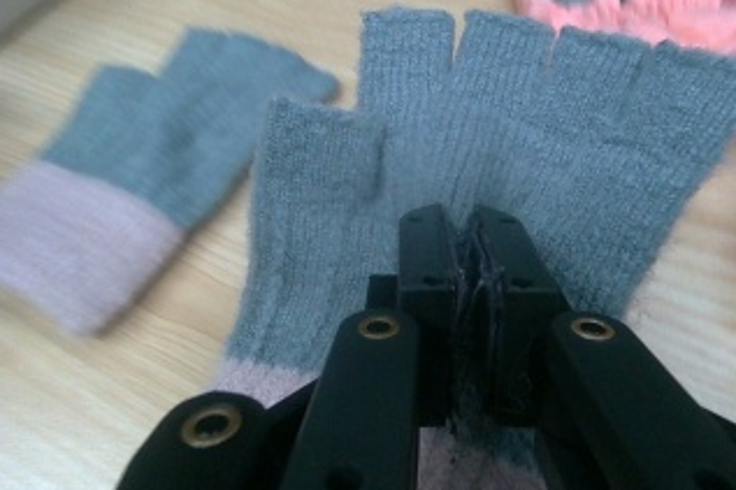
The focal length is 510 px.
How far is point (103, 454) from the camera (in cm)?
16.7
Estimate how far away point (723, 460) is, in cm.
4.7
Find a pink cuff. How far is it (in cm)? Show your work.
Position in the image: (63, 238)
Edge pixels: (25, 295), (89, 179)
Apparent size = sqrt((89 - 25)^2 + (295 - 179)^2) = 132 px
Actual size: about 5.2 cm
Depth = focal length * actual size / apparent size = 510 * 5.2 / 132 = 20.1 cm
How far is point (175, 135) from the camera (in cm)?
22.1
